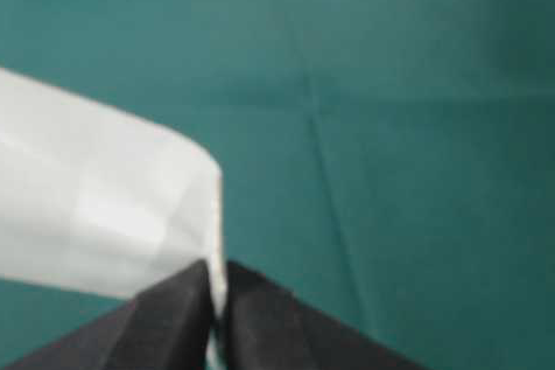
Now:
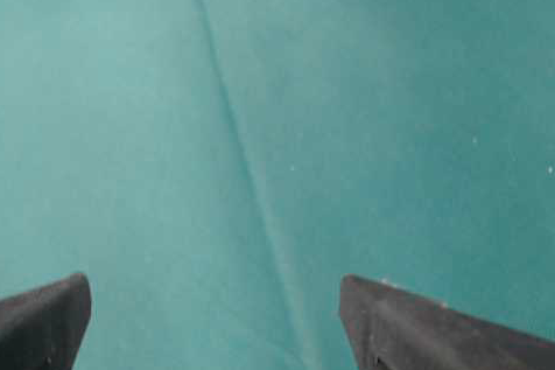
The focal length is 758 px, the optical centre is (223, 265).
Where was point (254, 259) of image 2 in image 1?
hidden
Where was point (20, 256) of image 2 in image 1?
hidden
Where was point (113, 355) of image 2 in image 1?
out of view
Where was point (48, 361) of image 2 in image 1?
on the gripper
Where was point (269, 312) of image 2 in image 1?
out of view
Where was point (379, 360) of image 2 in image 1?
on the gripper
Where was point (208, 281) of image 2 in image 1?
out of view
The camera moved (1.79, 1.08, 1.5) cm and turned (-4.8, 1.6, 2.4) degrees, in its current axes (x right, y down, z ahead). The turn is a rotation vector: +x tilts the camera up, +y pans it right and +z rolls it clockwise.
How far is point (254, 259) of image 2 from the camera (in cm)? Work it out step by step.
In image 1: hidden, so can't triangulate
Depth ~ 30.6 cm
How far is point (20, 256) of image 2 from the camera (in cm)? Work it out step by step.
In image 1: hidden, so can't triangulate
Depth ~ 29.8 cm
